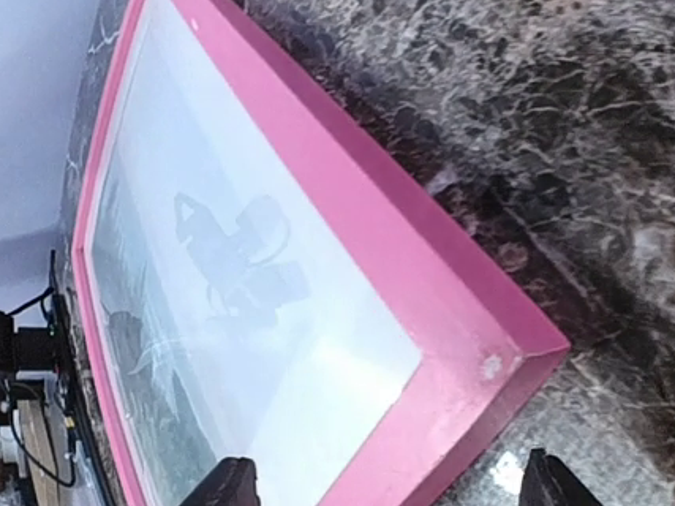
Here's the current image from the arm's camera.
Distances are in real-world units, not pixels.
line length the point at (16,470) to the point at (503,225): 174.3 cm
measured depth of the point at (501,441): 12.7 cm
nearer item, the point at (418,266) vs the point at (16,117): the point at (418,266)
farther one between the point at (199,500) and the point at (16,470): the point at (16,470)
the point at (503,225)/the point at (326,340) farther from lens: the point at (326,340)
